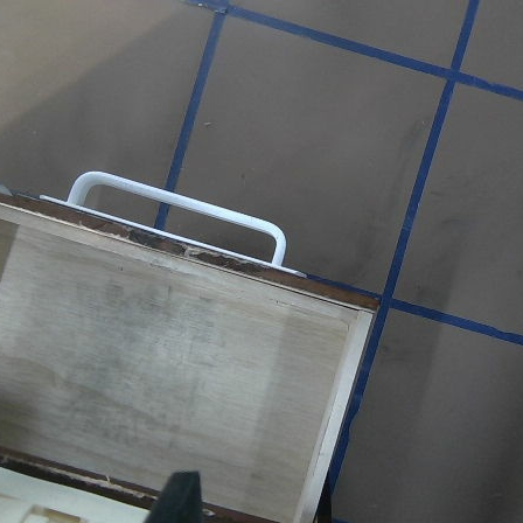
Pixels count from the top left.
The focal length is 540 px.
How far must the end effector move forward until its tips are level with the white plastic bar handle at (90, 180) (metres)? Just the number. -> 0.253
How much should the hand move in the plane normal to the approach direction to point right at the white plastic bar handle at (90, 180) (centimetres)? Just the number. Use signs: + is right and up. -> -18.7, 10.8
